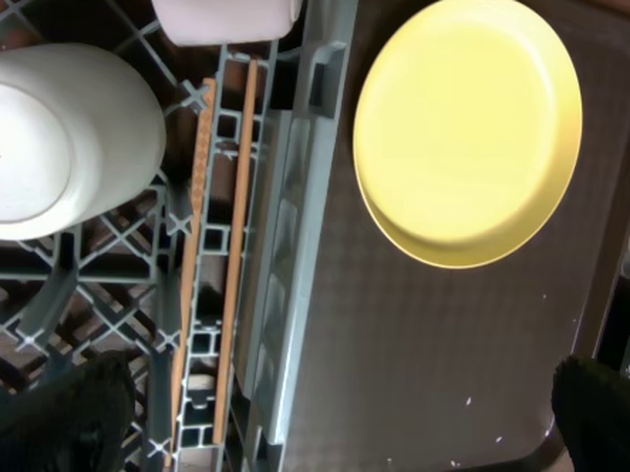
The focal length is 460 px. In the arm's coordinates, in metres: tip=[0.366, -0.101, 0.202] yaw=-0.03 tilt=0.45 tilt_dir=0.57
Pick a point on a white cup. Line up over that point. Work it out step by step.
White cup: at (30, 131)
Spot straight below the gripper: (215, 209)
Offset right in the image: about -0.066 m
Offset up in the image: about 0.048 m
Image right, in the arm's axes = (cos(yaw), sin(yaw)) = (cos(-0.03), sin(-0.03)) = (1.000, -0.030)
Image up, in the arm's axes = (-sin(yaw), cos(yaw)) = (0.030, 1.000)
Move = offset right * image right + offset up * image up = -0.066 * (1.000, -0.030) + 0.048 * (0.030, 1.000) = (-0.065, 0.050) m
New position = tip + move = (0.366, -0.101) + (-0.065, 0.050) = (0.301, -0.051) m
Distance to move = sqrt((-0.065)^2 + 0.050^2) = 0.082 m
Already lined up (within 0.02 m)? 0.082 >= 0.02, so no
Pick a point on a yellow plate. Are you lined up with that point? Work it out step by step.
Yellow plate: at (470, 115)
Spot straight below the gripper: (215, 209)
Offset right in the image: about 0.178 m
Offset up in the image: about 0.056 m
Image right, in the arm's axes = (cos(yaw), sin(yaw)) = (cos(-0.03), sin(-0.03)) = (1.000, -0.030)
Image up, in the arm's axes = (-sin(yaw), cos(yaw)) = (0.030, 1.000)
Move = offset right * image right + offset up * image up = 0.178 * (1.000, -0.030) + 0.056 * (0.030, 1.000) = (0.180, 0.051) m
New position = tip + move = (0.366, -0.101) + (0.180, 0.051) = (0.546, -0.050) m
Distance to move = sqrt(0.180^2 + 0.051^2) = 0.187 m
Lined up (within 0.02 m)? 0.187 >= 0.02, so no
